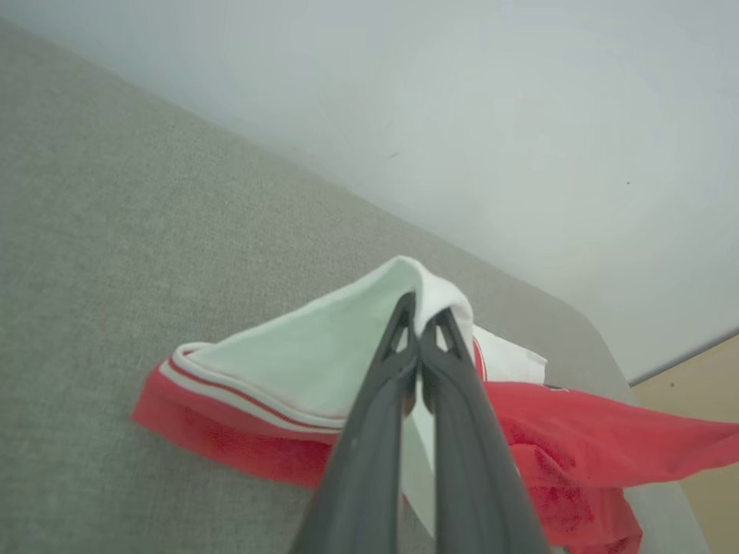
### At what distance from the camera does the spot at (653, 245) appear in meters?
0.749

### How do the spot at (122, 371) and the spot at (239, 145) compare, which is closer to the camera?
spot at (122, 371)

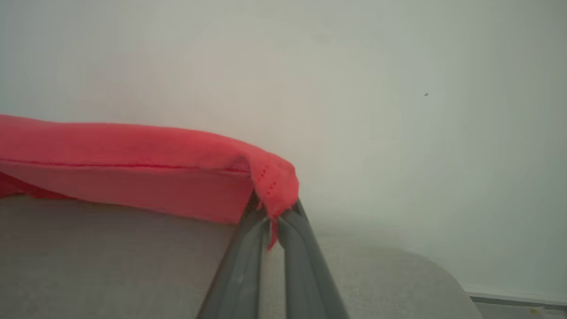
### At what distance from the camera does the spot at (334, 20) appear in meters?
0.306

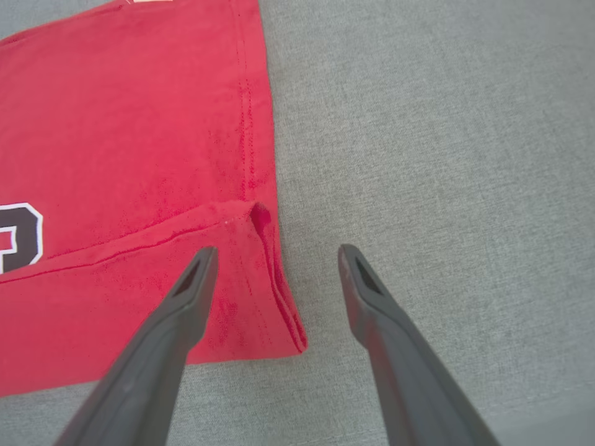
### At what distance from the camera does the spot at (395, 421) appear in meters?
0.062

